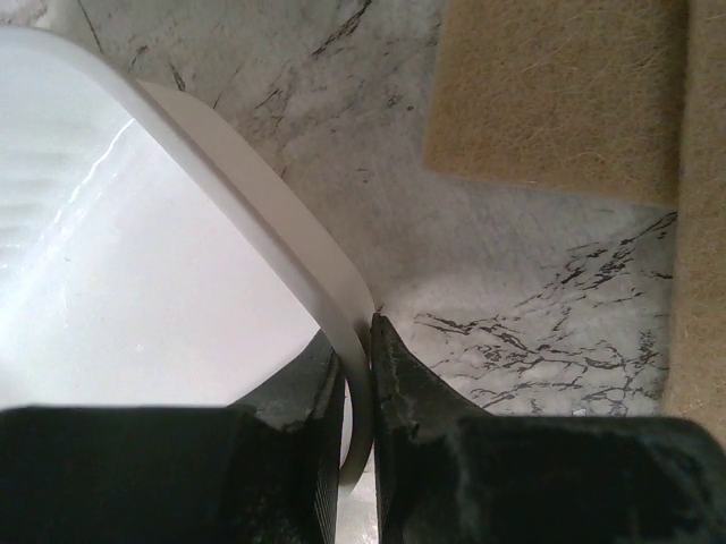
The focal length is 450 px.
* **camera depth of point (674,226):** 5.3 in
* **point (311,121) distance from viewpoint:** 6.8 in
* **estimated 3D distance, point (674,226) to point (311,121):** 5.1 in
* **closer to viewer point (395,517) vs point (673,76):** Point (395,517)
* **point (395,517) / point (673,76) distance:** 5.1 in
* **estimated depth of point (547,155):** 5.3 in
